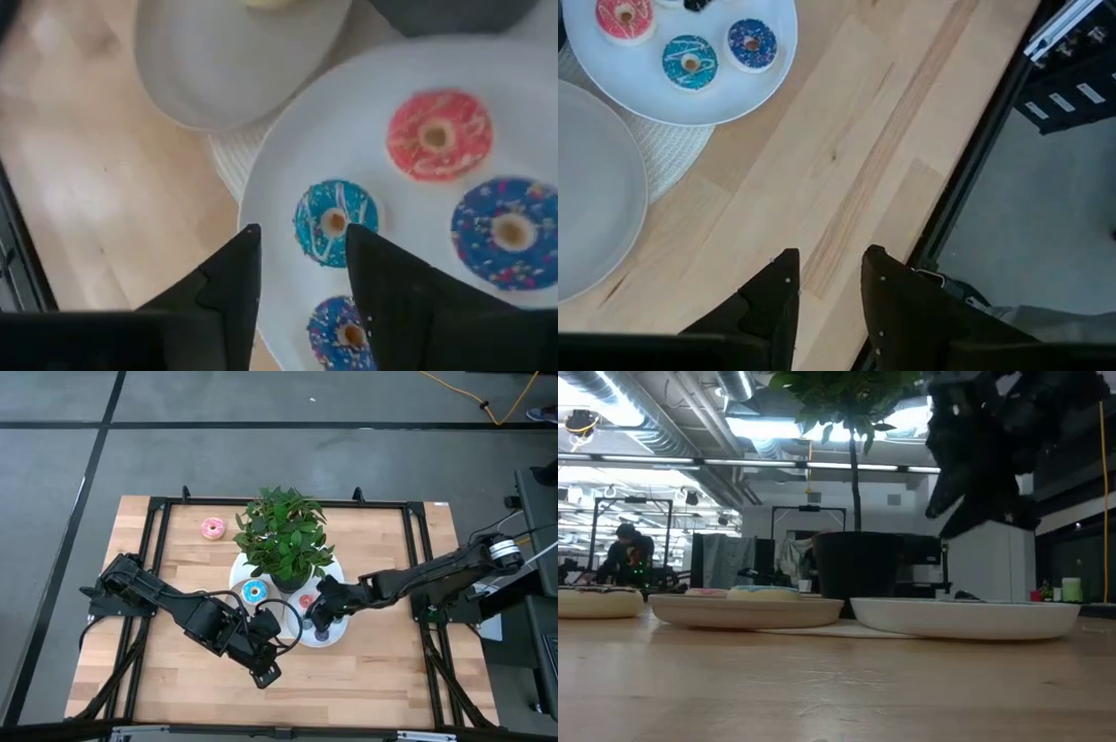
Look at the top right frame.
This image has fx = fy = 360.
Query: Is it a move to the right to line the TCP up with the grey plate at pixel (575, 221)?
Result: no
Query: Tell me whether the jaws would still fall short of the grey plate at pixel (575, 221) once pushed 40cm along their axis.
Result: no
